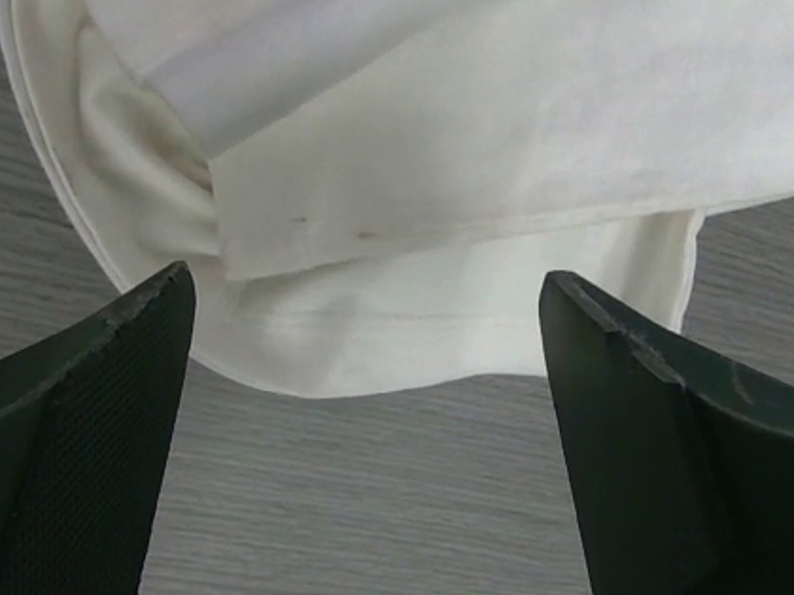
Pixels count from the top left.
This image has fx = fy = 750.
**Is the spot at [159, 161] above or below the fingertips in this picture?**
above

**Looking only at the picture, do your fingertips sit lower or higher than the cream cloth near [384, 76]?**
lower

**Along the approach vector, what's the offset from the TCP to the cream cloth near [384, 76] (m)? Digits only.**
0.049

